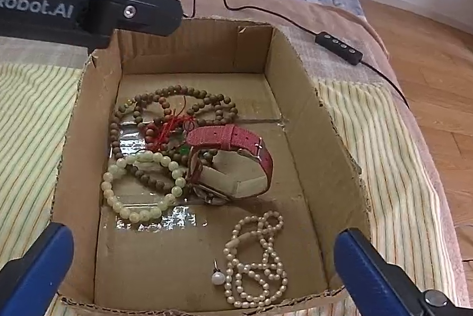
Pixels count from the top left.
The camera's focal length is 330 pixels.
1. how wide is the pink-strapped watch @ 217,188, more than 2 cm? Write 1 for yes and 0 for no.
1
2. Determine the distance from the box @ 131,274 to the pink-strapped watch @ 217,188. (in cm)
8.5 cm
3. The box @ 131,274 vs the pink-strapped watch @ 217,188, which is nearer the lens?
the box
